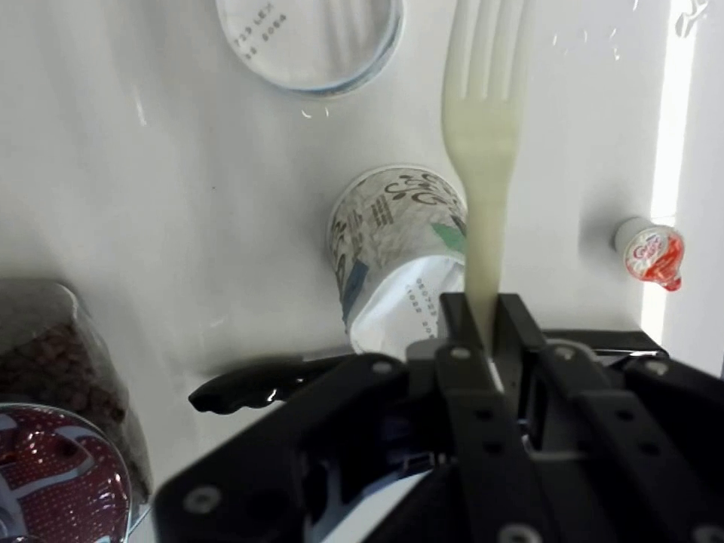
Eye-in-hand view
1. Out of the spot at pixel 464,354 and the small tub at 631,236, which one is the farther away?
the small tub at 631,236
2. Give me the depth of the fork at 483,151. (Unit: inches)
6 in
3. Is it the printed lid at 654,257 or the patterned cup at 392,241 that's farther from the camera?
the printed lid
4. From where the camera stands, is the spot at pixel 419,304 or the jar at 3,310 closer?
the spot at pixel 419,304
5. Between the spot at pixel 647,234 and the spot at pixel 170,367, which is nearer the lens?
the spot at pixel 647,234
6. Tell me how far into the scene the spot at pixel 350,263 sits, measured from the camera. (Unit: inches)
10 in
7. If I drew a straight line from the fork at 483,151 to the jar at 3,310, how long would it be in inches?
10 in
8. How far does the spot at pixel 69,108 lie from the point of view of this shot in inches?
12 in
